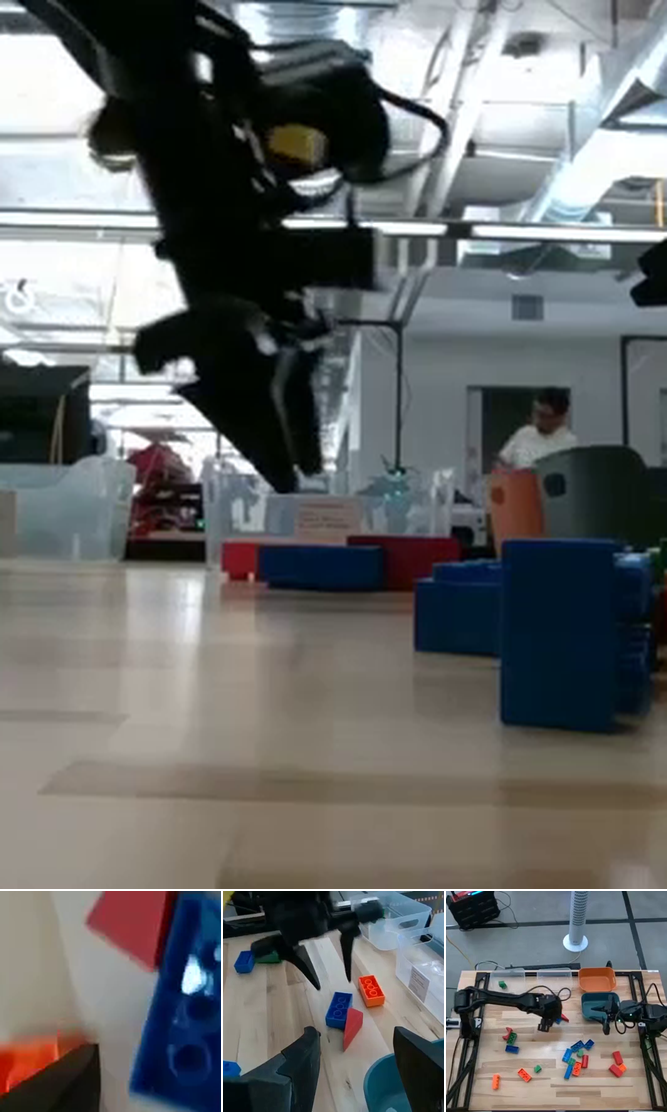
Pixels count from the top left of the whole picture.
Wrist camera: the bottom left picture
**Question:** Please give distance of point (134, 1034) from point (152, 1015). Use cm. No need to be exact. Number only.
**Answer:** 3

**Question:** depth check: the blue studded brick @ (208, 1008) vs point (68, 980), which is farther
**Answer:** point (68, 980)

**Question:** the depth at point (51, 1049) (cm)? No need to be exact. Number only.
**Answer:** 16

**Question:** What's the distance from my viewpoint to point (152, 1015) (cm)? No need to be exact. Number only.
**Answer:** 15

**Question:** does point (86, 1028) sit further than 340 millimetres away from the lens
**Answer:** No.

